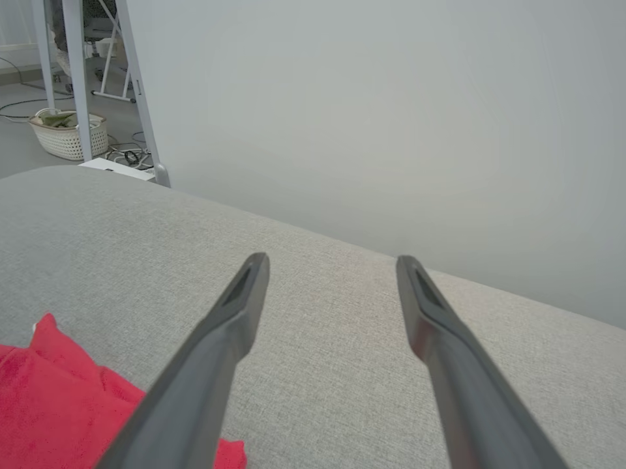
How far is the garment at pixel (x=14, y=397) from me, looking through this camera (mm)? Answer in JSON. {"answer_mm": 227}
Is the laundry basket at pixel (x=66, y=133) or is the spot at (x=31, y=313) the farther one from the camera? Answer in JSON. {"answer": "laundry basket at pixel (x=66, y=133)"}
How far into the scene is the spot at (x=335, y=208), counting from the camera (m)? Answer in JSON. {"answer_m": 0.682}
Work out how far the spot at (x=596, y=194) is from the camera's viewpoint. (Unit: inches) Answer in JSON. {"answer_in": 17.5}
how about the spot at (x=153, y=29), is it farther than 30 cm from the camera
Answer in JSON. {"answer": true}
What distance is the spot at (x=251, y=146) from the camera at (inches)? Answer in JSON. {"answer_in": 28.1}
